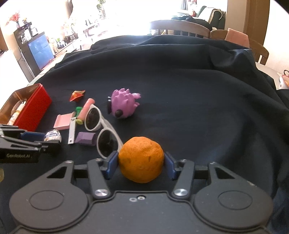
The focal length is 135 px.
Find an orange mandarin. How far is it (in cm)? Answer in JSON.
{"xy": [141, 159], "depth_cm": 11.1}
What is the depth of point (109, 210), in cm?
4.5
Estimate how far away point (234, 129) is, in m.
0.192
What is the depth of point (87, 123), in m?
0.233
